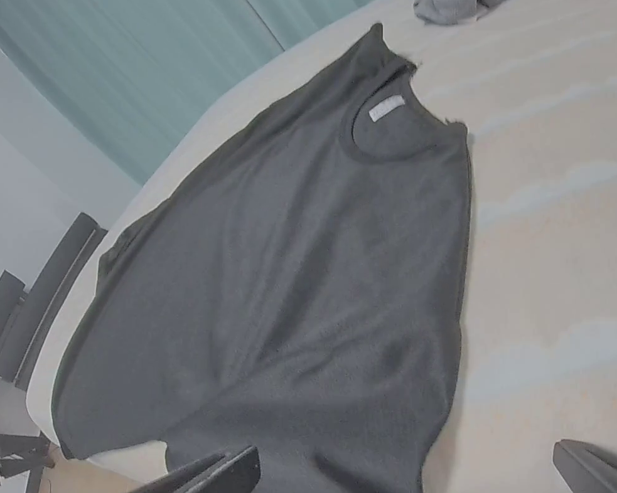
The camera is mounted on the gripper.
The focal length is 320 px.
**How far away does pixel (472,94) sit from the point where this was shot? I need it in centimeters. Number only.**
20.8

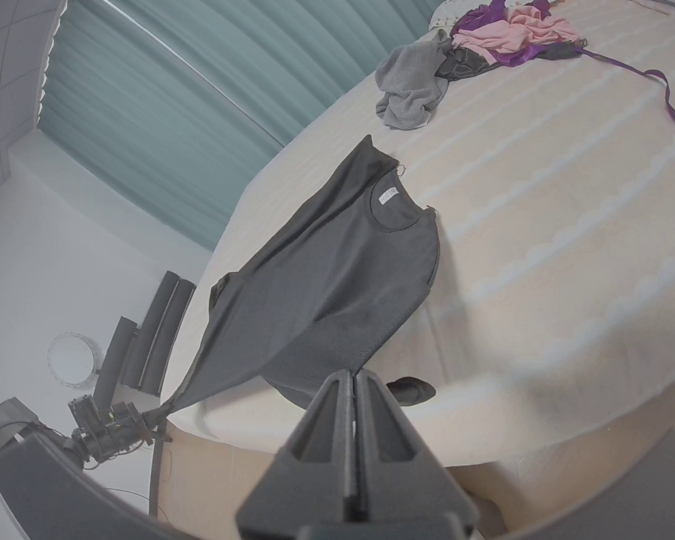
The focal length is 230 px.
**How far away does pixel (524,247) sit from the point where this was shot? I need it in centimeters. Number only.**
16.6

